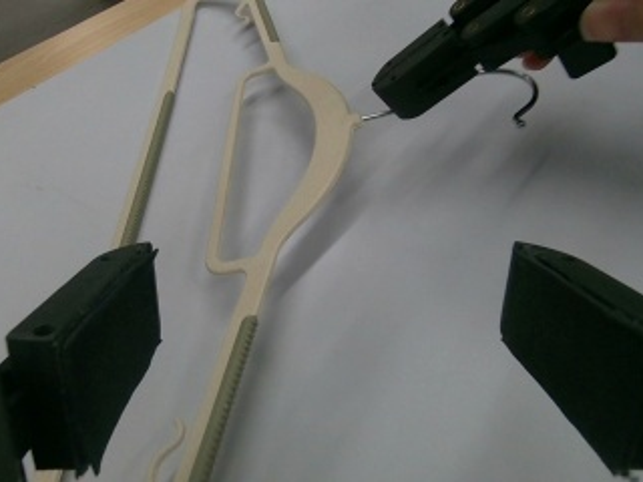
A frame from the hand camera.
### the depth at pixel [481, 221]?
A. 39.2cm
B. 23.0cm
B

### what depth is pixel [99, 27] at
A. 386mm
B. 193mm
A

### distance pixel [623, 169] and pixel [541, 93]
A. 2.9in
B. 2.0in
A

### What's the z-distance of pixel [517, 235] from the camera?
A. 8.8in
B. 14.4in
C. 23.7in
A

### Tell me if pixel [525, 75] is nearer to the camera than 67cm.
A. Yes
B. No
A

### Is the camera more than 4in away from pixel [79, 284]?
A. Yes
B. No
B

